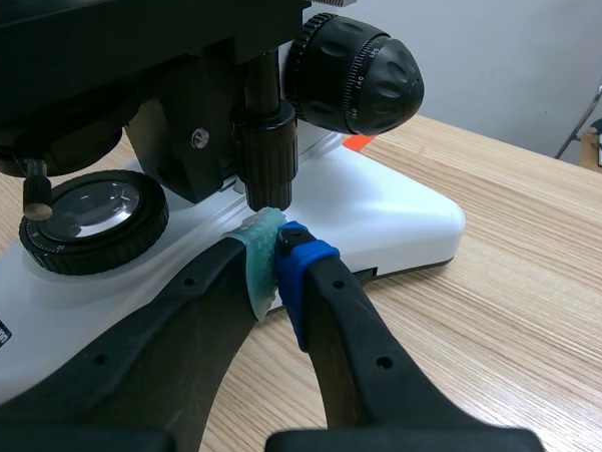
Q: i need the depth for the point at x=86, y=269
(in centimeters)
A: roughly 17.3 cm
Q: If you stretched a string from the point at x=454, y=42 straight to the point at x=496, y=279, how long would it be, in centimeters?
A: roughly 106.8 cm
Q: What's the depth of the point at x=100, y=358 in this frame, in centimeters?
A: roughly 6.9 cm
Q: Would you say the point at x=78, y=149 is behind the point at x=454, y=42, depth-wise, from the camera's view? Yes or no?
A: no
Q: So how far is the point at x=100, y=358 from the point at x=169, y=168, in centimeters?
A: roughly 14.4 cm
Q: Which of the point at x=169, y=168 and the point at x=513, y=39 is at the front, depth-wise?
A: the point at x=169, y=168
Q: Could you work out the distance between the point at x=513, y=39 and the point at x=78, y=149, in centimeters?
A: roughly 122.3 cm
